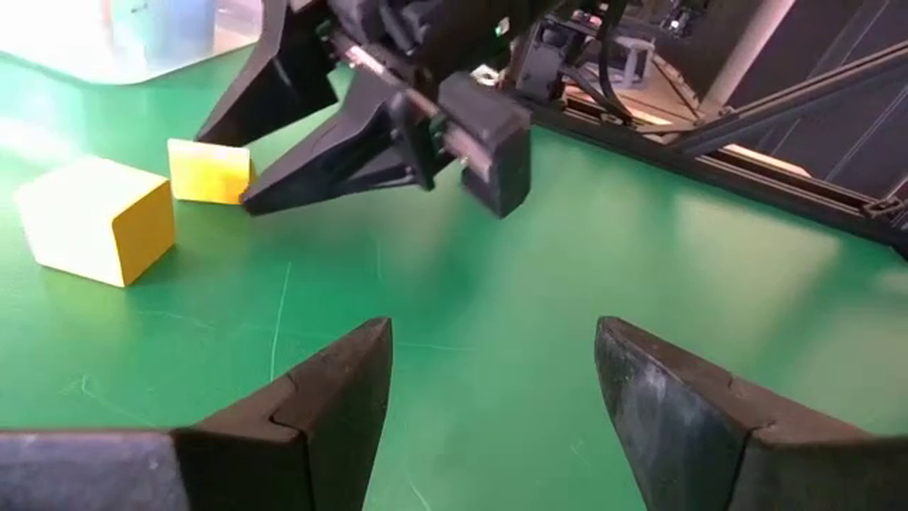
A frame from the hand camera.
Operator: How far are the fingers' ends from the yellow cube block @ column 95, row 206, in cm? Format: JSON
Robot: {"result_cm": 13.0}
